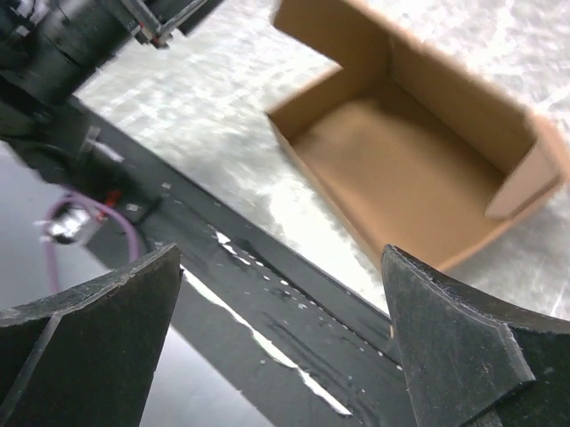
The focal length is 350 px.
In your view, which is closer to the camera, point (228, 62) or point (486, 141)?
point (486, 141)

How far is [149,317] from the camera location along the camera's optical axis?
117 millimetres

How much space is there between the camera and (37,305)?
0.274 ft

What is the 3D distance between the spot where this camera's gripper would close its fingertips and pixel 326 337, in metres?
0.235

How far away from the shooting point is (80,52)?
11.67 inches

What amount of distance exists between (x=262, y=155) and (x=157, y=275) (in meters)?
0.365

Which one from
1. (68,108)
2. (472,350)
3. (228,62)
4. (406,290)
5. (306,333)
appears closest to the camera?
(472,350)

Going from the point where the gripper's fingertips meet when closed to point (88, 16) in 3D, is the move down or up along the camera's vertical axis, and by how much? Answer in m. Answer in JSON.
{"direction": "up", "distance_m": 0.177}

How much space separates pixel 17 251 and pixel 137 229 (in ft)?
0.638

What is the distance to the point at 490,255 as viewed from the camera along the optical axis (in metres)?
0.350

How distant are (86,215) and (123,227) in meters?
0.072

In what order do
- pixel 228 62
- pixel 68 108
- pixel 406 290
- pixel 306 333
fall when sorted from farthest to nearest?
pixel 228 62 > pixel 68 108 > pixel 306 333 > pixel 406 290

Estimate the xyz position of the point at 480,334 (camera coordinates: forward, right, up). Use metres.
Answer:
(0.071, 0.039, -0.025)

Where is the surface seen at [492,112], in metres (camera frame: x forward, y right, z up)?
(0.311, 0.180, 0.089)

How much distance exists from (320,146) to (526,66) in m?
0.279

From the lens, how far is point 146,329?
11.5 cm

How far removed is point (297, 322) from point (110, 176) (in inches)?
12.86

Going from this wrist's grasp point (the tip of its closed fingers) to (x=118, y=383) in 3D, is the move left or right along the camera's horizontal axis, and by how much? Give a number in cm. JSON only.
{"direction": "left", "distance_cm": 4.4}

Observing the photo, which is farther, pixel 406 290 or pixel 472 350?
pixel 406 290

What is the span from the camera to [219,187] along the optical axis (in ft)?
1.539

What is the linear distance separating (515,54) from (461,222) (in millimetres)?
254

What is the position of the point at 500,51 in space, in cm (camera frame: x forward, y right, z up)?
(45.8, 27.6, 21.3)

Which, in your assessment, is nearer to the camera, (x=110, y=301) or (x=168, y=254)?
(x=110, y=301)

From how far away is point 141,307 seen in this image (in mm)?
111

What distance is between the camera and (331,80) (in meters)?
0.434

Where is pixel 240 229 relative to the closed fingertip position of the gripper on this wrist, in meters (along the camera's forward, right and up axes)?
(0.284, -0.059, -0.003)

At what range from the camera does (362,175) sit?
0.425 metres
